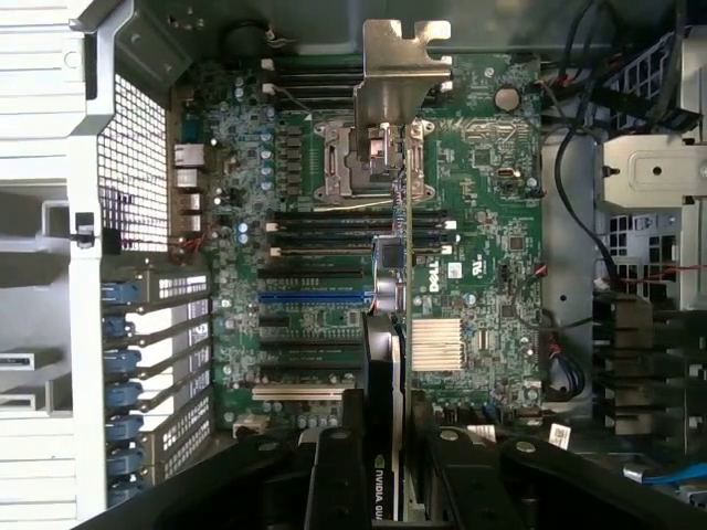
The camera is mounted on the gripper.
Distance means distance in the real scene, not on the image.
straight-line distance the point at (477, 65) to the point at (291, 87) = 0.159 metres
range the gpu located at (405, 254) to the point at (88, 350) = 0.183 metres
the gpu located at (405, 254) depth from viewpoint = 0.151 metres
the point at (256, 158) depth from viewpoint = 0.373 metres
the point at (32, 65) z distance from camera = 0.397 metres
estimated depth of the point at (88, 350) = 0.229 metres
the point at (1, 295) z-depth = 0.394 metres
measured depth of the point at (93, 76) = 0.240 metres
